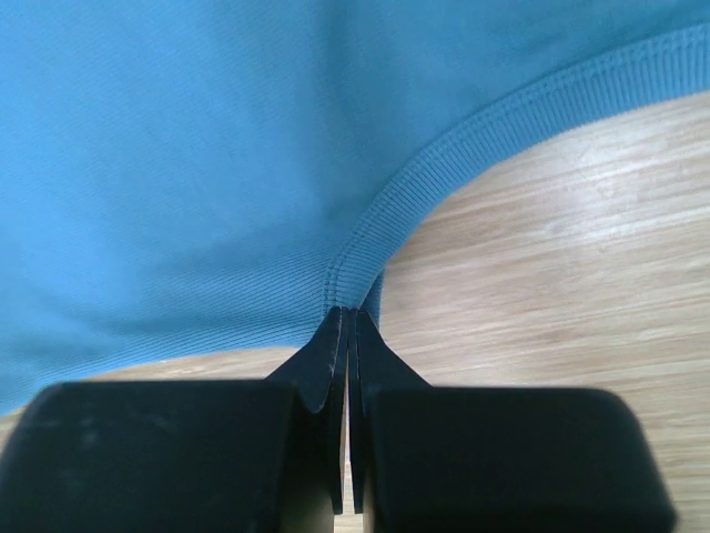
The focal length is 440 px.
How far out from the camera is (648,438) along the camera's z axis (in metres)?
0.18

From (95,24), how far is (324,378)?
0.16 meters

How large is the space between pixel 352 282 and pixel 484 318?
57mm

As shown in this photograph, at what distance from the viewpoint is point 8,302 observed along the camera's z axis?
8.63 inches

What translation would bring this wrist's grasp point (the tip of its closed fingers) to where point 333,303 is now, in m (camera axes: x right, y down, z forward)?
(-0.006, -0.004, 0.015)

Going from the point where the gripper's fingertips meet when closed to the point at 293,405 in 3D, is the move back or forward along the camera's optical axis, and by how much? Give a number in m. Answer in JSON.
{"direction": "back", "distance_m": 0.109}

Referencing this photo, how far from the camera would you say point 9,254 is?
0.682 ft

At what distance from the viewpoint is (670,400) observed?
0.574ft

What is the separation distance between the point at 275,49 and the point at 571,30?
0.311 ft

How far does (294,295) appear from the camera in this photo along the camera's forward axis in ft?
0.59

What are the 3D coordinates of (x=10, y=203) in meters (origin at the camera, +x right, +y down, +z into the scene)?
(-0.158, -0.028, 0.196)

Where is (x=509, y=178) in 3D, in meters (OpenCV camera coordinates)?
(0.054, -0.031, 0.153)

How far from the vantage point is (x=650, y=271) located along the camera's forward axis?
0.16 m

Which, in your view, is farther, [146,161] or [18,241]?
[18,241]

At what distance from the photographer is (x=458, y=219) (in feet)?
0.53

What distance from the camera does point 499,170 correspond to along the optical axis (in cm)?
15.3

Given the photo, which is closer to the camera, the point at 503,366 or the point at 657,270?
the point at 657,270

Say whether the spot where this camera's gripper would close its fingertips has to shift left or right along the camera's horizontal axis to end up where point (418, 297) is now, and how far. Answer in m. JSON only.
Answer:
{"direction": "right", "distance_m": 0.028}

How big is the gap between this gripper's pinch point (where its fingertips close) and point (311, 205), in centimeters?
4.8

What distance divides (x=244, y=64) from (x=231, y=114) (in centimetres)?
1.9

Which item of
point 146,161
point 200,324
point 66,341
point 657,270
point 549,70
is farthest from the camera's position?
point 66,341

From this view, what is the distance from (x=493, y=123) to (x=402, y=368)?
9.0cm

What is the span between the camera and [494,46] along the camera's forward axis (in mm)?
136

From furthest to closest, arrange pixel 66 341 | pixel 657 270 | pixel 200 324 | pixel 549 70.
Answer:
1. pixel 66 341
2. pixel 200 324
3. pixel 657 270
4. pixel 549 70

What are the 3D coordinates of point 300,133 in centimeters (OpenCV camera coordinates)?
(-2.1, -4.8, 15.9)

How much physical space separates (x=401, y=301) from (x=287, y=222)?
5.6 cm

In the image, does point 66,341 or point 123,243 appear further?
point 66,341
